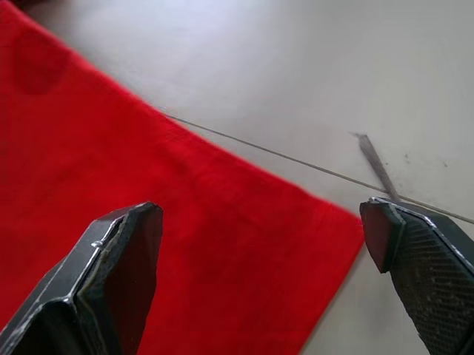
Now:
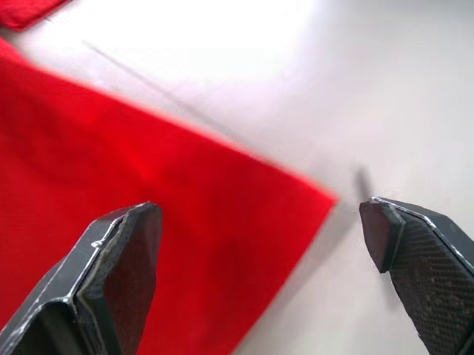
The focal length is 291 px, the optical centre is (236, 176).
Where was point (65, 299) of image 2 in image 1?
on the gripper
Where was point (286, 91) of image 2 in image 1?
[257, 74]
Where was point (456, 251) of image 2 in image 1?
on the gripper
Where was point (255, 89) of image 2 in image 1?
[225, 80]
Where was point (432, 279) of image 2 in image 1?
on the gripper
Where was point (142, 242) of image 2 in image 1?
on the gripper
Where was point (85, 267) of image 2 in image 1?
on the gripper
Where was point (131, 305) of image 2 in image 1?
on the gripper
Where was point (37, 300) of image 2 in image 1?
on the gripper
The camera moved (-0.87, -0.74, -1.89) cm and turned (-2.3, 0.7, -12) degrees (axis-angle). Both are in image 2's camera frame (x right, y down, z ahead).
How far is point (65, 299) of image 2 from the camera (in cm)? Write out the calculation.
Same point in image 1: it moves with the camera, so can't triangulate
Depth by eye ≈ 5.3 cm
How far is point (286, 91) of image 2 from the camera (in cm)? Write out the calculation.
Same point in image 1: (257, 74)
Lens distortion: small
Without the rotation = (257, 74) rotated by (2.3, -0.7, 12) degrees = (276, 67)
Disparity in y = 67 − 91 = -24 px
Pixels from centre = 67 − 176 = -109 px
Depth = (focal length × move down − pixels from centre × move ahead) / disparity = (291 × (-0.74) − (-109) × (-1.89)) / (-24) = (-215.34 − 206.01) / (-24) = -421.35 / (-24) = 17.6 cm
